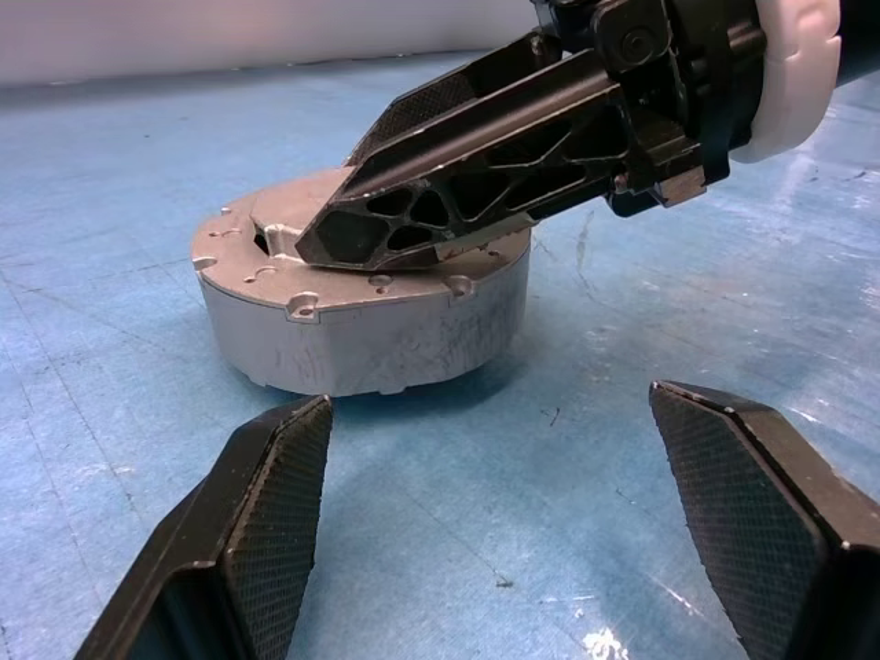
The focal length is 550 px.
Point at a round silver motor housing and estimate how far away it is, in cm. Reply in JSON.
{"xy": [304, 329], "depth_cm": 11.8}
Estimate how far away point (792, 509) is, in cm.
6.3
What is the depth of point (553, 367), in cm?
15.1
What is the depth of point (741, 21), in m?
0.103
